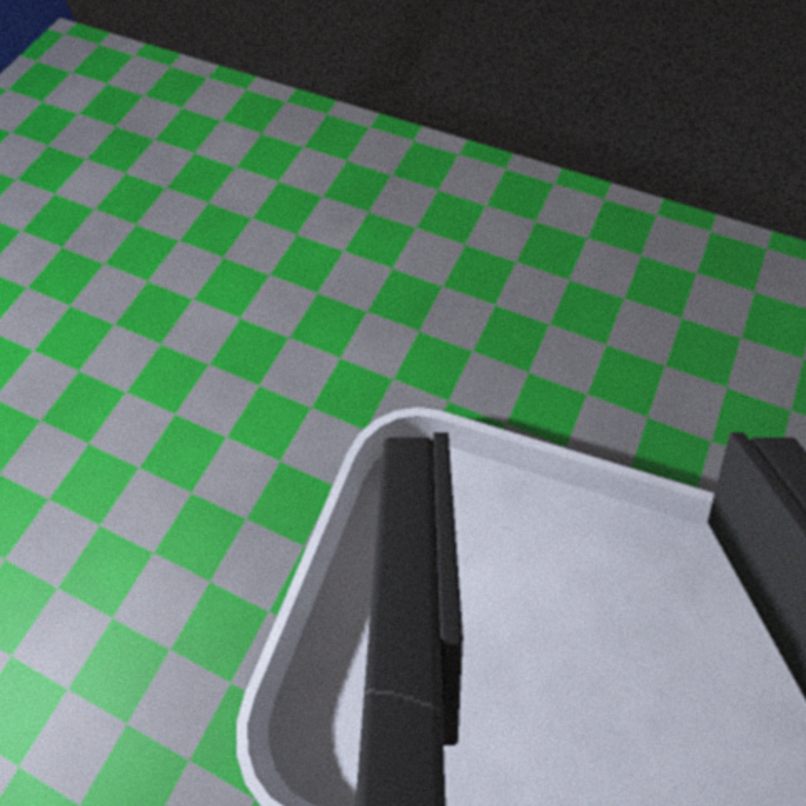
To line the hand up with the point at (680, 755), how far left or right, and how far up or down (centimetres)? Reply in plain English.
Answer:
Correction is 8.7 centimeters to the right and 22.6 centimeters down.
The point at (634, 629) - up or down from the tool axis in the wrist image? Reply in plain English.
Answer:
Down, in the camera frame.
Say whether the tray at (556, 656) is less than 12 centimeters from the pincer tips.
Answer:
no
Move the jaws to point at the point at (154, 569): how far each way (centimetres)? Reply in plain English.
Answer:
Approximately 15.0 centimeters to the left and 19.4 centimeters down.
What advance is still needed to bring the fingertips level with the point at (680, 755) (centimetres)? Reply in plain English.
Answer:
10.7 centimeters along the approach axis.
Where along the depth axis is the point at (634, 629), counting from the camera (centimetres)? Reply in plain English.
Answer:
About 30.7 centimeters from the camera.
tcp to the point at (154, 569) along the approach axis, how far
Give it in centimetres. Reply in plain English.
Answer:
Around 18.2 centimeters to go.
